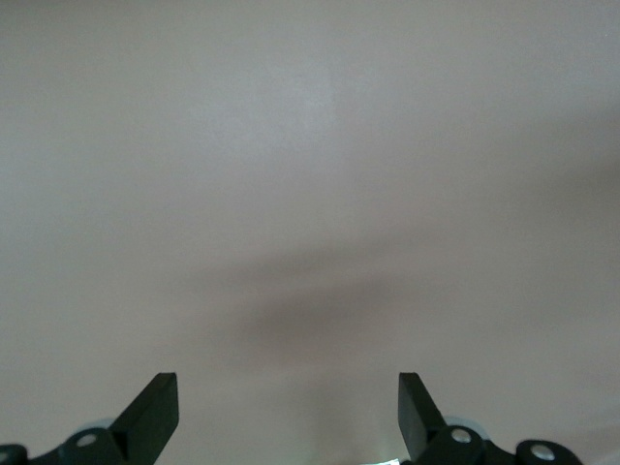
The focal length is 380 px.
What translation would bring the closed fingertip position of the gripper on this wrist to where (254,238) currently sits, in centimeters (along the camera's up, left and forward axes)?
(5.9, 8.1, 41.9)

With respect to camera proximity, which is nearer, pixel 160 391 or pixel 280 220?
pixel 160 391

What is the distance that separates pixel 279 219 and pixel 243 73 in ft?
0.713

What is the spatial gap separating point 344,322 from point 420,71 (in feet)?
1.319

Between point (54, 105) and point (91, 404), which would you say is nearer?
point (54, 105)

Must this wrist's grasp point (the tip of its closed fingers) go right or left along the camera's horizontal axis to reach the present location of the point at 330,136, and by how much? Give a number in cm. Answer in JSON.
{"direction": "right", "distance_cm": 3.7}

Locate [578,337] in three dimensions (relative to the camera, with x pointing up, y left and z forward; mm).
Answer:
(-173, -456, 638)

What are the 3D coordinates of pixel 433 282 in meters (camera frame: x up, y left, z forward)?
(-0.074, -0.195, 0.608)

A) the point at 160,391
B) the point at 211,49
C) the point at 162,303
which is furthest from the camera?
the point at 162,303

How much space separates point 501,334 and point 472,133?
33.8 centimetres

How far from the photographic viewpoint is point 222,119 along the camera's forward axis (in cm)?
54.6

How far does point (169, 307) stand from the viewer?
600 mm

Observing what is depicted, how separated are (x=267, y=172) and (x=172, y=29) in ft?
0.775

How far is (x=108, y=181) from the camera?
0.558m

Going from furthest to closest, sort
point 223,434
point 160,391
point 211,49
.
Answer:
point 223,434 → point 211,49 → point 160,391

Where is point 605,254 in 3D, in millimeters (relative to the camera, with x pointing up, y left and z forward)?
(-29, -480, 609)

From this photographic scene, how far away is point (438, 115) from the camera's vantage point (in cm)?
55.6

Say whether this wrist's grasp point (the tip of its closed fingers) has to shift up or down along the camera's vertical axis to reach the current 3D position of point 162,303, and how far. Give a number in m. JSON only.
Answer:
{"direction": "down", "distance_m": 0.045}

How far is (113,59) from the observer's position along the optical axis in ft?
1.721

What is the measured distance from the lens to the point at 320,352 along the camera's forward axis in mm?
626

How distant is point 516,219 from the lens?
59.2 centimetres

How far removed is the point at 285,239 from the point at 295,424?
0.330 m

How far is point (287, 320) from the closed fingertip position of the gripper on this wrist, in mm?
456

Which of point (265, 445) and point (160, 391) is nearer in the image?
point (160, 391)

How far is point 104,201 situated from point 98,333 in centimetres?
21.6

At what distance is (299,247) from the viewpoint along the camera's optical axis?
1.937ft

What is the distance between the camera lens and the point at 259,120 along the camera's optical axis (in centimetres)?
54.8
